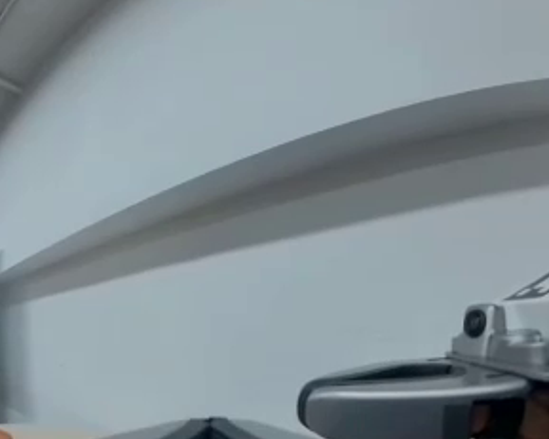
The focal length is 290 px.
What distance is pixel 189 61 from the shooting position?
88.3 centimetres

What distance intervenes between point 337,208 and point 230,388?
0.54 m

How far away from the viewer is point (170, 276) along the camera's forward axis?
2.789ft

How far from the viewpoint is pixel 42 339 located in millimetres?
1039

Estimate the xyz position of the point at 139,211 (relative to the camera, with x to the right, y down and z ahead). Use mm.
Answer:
(-405, -35, 817)

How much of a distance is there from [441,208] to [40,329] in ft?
5.55

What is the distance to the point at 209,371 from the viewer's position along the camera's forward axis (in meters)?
0.70

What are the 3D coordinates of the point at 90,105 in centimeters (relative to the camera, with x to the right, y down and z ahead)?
(-77.7, -54.5, 110.0)

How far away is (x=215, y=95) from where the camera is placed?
777 mm

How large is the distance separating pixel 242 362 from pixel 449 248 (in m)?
0.56

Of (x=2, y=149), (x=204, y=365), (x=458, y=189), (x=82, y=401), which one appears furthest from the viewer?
(x=2, y=149)

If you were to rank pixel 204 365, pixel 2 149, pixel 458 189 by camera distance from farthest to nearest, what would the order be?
1. pixel 2 149
2. pixel 204 365
3. pixel 458 189

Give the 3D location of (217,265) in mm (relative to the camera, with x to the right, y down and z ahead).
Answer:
(-160, 128, 800)

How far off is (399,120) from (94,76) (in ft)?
4.34

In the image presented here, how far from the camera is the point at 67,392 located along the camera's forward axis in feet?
2.87

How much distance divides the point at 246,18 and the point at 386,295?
2.897 ft

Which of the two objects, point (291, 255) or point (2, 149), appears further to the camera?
point (2, 149)

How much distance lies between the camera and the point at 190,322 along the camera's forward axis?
0.77m

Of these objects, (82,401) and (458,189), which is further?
(82,401)

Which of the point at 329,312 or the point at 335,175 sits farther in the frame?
the point at 335,175

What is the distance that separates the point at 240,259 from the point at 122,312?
50.3cm

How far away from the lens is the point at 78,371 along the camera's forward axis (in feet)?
2.90

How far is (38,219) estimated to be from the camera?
102.4 cm
